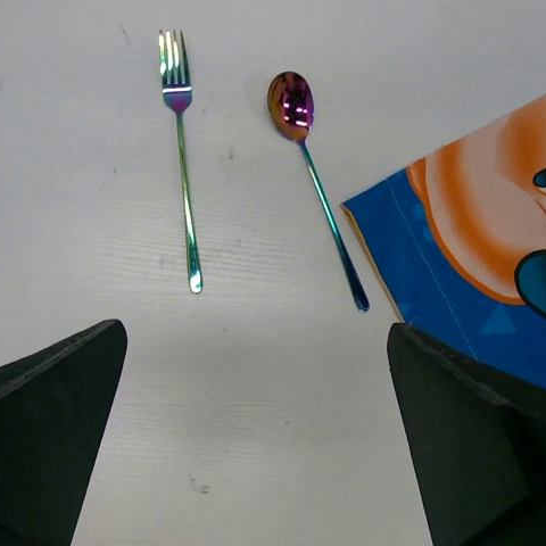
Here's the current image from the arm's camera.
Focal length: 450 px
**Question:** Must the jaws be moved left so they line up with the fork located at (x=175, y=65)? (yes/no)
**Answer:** yes

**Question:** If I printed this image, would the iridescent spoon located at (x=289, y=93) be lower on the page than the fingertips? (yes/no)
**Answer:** no

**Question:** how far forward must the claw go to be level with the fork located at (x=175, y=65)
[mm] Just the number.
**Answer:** 289

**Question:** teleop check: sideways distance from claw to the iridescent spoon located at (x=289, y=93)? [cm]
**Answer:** right: 1.7

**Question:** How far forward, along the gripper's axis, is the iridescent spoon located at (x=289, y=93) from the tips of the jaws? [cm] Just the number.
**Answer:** 25.8

